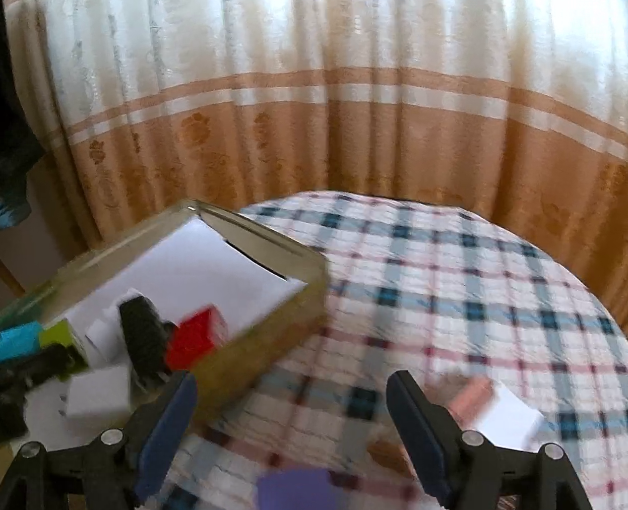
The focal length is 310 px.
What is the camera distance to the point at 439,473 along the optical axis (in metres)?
0.059

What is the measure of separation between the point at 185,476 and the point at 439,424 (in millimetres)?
154

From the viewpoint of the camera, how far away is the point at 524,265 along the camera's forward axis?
283 millimetres

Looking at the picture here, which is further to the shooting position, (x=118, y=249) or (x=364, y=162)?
(x=364, y=162)

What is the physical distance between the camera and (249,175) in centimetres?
61.8

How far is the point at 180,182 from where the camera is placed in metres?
0.692

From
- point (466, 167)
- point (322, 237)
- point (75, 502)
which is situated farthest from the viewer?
point (466, 167)

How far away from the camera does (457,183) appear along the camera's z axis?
0.505 metres

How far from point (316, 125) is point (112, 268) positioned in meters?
0.428

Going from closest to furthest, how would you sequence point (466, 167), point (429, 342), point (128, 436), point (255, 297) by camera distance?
point (128, 436) → point (429, 342) → point (255, 297) → point (466, 167)

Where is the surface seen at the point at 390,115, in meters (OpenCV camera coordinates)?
(0.135, -0.245, 0.491)

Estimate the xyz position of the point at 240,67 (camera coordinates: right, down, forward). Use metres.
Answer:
(-0.127, -0.357, 0.492)

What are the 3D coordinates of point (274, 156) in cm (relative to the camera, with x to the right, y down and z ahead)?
(-8.0, -21.1, 63.2)

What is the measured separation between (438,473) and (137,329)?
0.591 feet

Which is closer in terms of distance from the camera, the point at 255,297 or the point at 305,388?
the point at 305,388

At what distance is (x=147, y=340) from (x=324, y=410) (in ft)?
0.395

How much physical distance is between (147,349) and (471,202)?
0.527 metres

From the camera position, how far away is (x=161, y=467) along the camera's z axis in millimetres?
62

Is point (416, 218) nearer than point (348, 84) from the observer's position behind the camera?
Yes

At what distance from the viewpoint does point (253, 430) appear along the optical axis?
0.551ft

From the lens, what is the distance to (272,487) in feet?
0.403

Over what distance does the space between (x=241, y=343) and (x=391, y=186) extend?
47.6 centimetres

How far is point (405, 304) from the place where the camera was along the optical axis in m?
0.256
